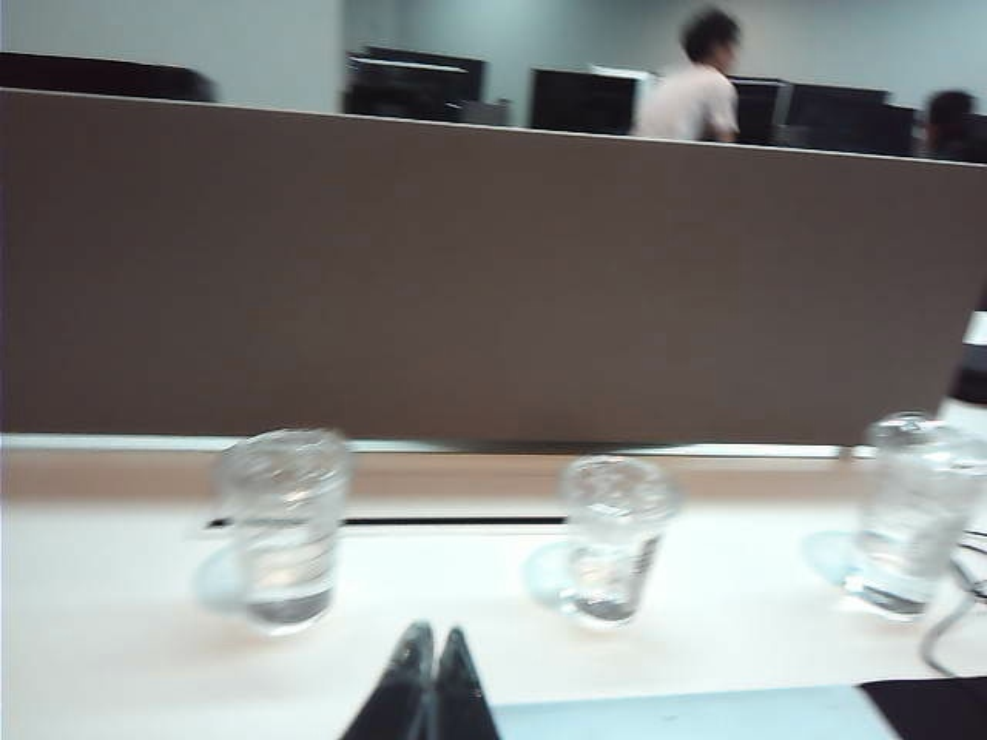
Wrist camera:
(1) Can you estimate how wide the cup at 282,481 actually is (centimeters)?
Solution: 7.3 cm
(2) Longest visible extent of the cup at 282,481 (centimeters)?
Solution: 14.0 cm
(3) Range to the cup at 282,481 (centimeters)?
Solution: 47.5 cm
